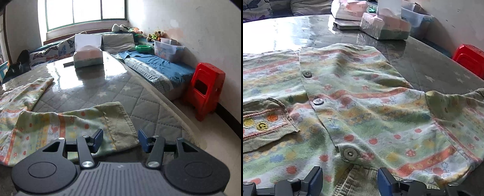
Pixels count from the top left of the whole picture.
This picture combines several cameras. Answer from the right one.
**Question:** If I'm looking through this camera, how far away is pixel (422, 165)? Measure in centimeters. Just the number.
**Answer:** 21

**Question:** If I'm looking through this camera, how far away is the chest pocket @ (256, 125)? Measure in centimeters. Just the number.
**Answer:** 20

**Question:** If I'm looking through this camera, how far away is pixel (416, 64)? Measure in centimeters. Just the number.
**Answer:** 46

**Question:** If I'm looking through this camera, how far away is pixel (377, 85)? Measure in centimeters. Just the number.
**Answer:** 33

**Question:** If I'm looking through this camera, how far away is the round table @ (281, 33)? Measure in centimeters. Just the number.
**Answer:** 45

**Question:** If I'm looking through this camera, how far away is pixel (424, 8)? Measure in centimeters. Just the number.
**Answer:** 184

**Question:** What distance is the patterned knit cardigan @ (326, 103) from the camera at? Measure in centimeters. Just the number.
**Answer:** 25

